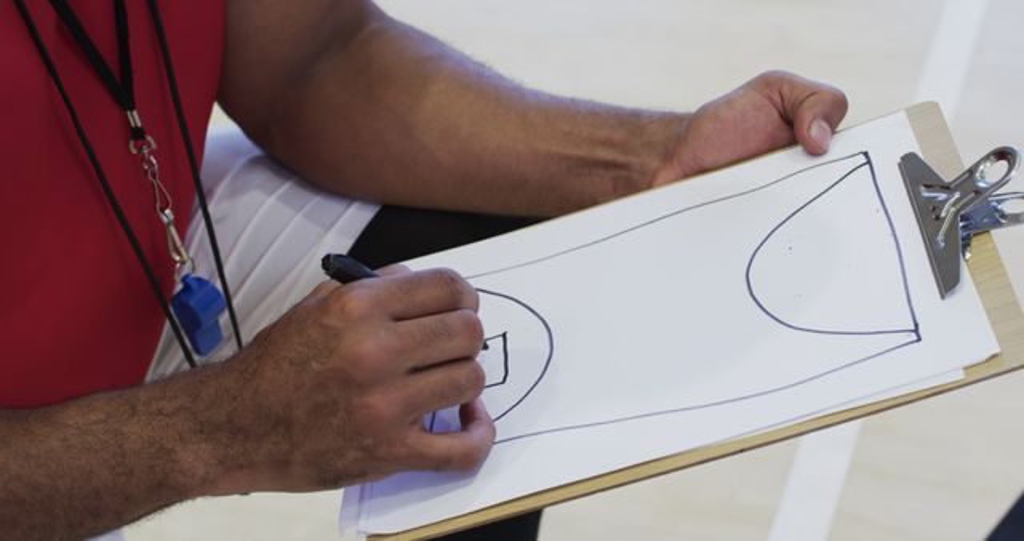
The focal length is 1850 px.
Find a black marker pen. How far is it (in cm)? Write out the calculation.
Pixel: (352, 272)
Endpoints: (324, 256), (490, 348)
Apparent span = sqrt((490 - 324)**2 + (348 - 256)**2) = 190 px
Real span ~ 8.5 cm
Depth = focal length * real span / apparent span = 1850 * 8.5 / 190 = 82.8 cm
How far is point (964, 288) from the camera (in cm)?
82.0
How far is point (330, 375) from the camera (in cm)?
80.2
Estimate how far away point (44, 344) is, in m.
0.919
